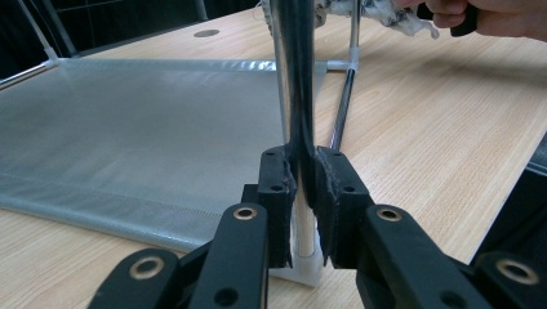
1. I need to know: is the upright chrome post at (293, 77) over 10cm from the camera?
no
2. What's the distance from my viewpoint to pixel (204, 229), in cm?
17.4cm
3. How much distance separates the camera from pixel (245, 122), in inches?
10.6in
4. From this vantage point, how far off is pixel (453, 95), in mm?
271mm
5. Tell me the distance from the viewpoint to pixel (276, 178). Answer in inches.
3.3in
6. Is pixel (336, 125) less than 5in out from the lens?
no
